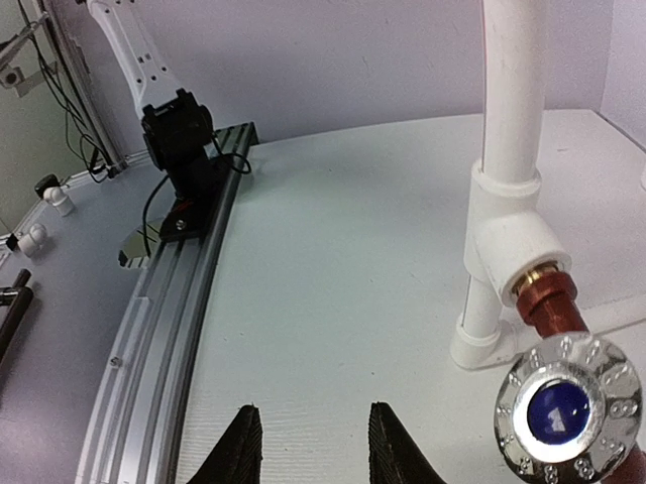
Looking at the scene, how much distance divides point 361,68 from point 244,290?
0.424 metres

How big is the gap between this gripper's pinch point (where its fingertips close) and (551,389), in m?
0.084

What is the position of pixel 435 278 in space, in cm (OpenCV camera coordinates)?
(11.7, 3.5, 32.6)

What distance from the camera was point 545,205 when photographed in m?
0.369

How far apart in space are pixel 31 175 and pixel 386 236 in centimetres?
150.9

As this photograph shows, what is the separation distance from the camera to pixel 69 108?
555 mm

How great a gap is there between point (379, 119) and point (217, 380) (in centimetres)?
51.7

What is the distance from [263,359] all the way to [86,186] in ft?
2.065

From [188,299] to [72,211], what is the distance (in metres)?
0.440

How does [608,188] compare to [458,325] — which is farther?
[608,188]

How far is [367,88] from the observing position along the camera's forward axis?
1.862ft

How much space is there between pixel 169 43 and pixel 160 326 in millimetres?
484

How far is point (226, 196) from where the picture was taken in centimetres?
49.1

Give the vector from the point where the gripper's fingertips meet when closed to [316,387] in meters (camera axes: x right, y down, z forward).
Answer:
(-0.002, 0.068, 0.175)

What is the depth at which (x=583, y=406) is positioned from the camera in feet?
0.291

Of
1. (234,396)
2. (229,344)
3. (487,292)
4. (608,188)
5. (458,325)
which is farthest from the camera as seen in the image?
(608,188)

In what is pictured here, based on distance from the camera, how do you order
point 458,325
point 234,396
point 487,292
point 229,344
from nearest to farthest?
point 487,292 → point 458,325 → point 234,396 → point 229,344

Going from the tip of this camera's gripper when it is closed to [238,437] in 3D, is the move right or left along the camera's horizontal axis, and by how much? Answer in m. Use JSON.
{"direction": "left", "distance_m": 0.020}

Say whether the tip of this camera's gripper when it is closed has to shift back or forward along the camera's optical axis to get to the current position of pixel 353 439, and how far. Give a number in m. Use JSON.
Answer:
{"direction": "forward", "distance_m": 0.136}

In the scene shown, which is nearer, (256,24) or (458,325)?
(458,325)

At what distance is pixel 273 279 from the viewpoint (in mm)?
367

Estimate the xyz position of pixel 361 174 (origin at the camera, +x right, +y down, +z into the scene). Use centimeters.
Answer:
(6.5, -9.6, 48.1)

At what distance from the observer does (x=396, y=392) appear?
25.1cm

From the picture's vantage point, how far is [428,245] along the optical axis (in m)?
0.361

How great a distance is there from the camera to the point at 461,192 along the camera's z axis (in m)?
0.414

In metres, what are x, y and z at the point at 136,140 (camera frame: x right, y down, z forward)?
(-0.371, -0.212, 0.636)
